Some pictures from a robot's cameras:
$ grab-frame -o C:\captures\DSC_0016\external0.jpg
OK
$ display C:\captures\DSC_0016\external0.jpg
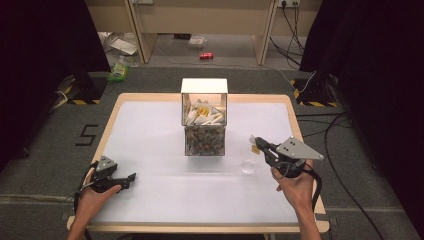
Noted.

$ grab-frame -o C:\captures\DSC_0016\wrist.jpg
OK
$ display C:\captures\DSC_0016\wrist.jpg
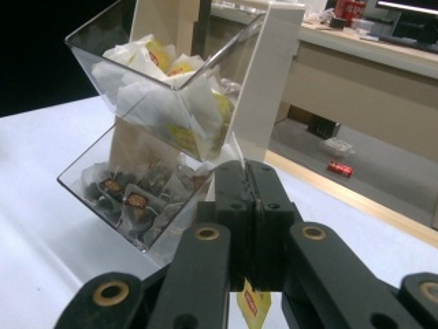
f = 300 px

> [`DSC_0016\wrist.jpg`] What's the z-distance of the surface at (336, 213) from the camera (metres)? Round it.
0.4 m.
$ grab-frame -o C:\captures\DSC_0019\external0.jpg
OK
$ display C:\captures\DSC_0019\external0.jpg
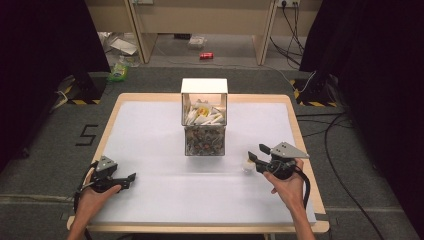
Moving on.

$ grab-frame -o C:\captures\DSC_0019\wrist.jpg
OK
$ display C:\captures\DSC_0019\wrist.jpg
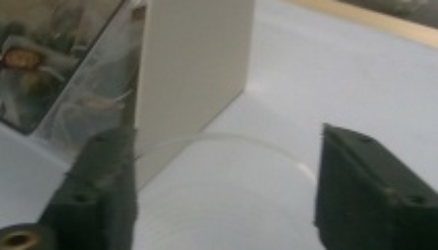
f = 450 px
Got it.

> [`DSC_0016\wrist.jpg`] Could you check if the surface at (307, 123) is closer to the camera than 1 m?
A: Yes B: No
B: No
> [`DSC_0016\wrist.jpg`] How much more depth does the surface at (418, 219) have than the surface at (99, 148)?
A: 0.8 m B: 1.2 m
B: 1.2 m
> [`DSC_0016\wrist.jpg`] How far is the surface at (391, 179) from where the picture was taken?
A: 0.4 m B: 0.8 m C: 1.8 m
C: 1.8 m
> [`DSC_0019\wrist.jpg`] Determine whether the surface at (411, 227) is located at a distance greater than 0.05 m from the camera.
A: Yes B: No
A: Yes
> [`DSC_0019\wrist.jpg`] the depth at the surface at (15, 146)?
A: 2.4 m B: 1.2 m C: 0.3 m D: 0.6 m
C: 0.3 m
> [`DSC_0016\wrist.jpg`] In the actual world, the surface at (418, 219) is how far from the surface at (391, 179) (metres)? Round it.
0.4 m.
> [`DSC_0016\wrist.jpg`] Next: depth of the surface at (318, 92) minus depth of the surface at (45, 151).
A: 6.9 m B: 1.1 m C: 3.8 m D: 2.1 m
B: 1.1 m
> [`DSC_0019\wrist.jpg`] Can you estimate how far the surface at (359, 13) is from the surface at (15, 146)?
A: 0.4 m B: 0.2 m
A: 0.4 m
